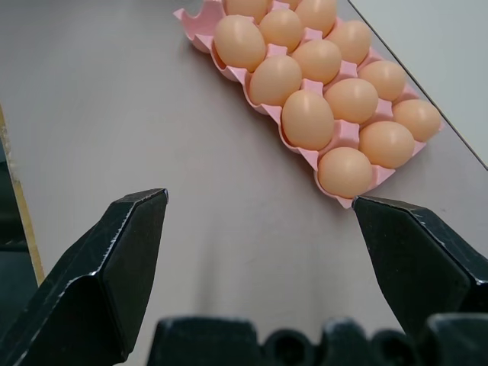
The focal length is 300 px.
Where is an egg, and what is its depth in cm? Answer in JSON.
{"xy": [345, 168], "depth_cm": 21.3}
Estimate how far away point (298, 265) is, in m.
0.21
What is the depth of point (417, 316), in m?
0.07
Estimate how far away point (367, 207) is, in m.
0.09
